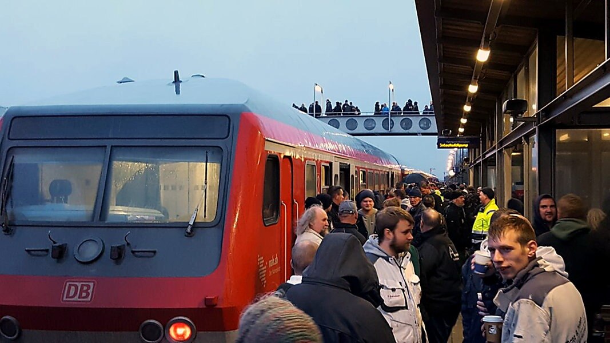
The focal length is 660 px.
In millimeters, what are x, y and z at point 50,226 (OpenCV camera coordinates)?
(-2018, 438, 5266)

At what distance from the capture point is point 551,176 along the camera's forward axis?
28.6 feet

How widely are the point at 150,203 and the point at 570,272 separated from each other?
3408mm

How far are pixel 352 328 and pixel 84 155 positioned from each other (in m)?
3.36

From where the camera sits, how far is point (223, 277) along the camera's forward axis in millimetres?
4973

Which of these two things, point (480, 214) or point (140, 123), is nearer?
point (140, 123)

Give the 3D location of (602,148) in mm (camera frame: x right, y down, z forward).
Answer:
(3687, -280, 8219)

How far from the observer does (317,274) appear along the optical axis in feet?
9.86

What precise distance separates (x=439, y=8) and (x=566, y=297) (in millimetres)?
6534

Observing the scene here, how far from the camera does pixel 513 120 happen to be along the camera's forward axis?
368 inches

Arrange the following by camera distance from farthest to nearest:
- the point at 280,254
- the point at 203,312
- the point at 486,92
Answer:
the point at 486,92 > the point at 280,254 > the point at 203,312

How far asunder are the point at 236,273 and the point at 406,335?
1477 mm

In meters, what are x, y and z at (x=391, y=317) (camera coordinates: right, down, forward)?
(0.55, 0.93, 4.23)

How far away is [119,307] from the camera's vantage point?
15.8 ft

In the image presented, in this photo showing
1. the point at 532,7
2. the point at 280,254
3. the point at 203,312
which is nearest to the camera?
the point at 203,312

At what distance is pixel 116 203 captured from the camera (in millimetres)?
5316

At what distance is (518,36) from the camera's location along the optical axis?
10.1 metres

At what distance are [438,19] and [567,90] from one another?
107 inches

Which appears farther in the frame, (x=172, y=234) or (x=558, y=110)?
(x=558, y=110)

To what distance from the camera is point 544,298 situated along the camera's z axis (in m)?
3.01

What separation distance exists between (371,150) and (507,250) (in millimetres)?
15236

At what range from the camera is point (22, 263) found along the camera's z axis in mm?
5102

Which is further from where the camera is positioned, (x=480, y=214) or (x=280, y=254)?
(x=480, y=214)
